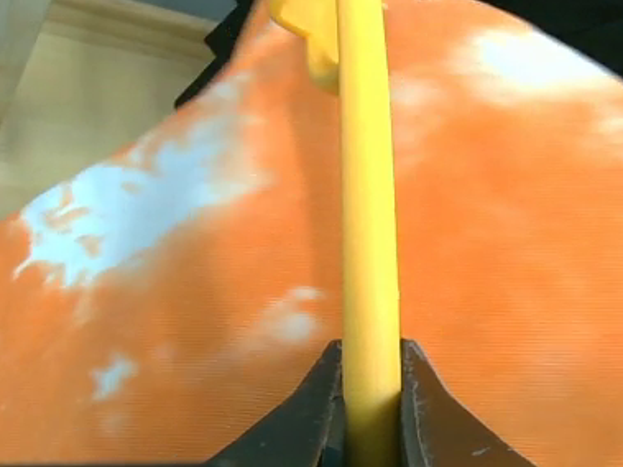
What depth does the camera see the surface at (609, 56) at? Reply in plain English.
The z-distance from the camera to the surface at (609, 56) is 30.0 cm.

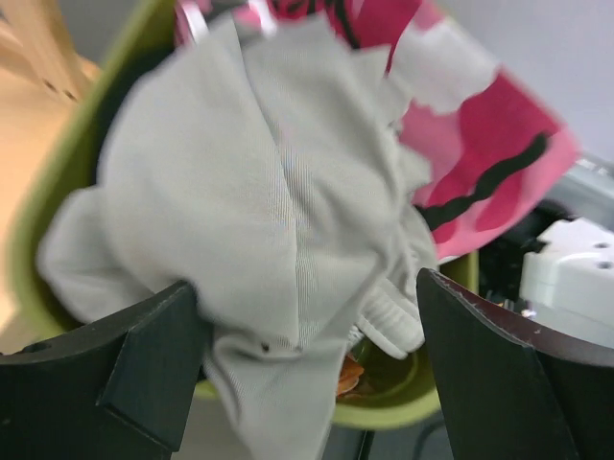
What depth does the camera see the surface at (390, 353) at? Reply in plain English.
The z-distance from the camera to the surface at (390, 353) is 23.1 cm.

